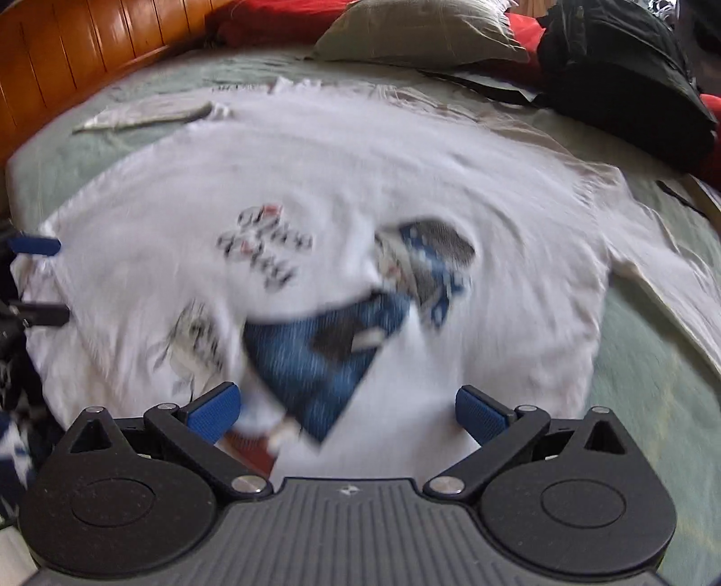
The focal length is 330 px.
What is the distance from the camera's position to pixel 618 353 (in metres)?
0.151

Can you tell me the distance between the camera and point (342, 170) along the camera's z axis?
10.05 inches

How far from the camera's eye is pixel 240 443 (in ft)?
0.448

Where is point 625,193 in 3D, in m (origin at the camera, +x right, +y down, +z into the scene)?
(0.286, -0.121, 0.243)

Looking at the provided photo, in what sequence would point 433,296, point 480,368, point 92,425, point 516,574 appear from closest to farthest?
point 516,574 < point 92,425 < point 480,368 < point 433,296

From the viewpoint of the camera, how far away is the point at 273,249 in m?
0.203

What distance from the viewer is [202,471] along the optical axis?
0.061m

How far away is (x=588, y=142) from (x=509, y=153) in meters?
0.201

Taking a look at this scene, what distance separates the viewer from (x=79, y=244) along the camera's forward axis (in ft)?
0.725

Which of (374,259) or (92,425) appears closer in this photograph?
(92,425)

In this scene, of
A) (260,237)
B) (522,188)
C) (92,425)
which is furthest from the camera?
(522,188)

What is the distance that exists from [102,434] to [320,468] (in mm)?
89

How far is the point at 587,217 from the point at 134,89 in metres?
0.975

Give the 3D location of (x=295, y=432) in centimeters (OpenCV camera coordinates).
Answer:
(-2.3, 5.3, 13.9)

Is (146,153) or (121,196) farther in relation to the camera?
(146,153)

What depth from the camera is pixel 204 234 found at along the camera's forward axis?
0.214 metres

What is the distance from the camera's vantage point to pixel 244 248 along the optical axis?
0.205m

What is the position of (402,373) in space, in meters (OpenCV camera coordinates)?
(0.025, 0.029, 0.154)

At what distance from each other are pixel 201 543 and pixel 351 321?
137 mm

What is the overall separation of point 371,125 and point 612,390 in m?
0.317

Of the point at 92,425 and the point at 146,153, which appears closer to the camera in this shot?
the point at 92,425

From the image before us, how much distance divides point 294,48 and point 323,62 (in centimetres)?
24.1

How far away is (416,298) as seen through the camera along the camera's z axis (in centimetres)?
17.8
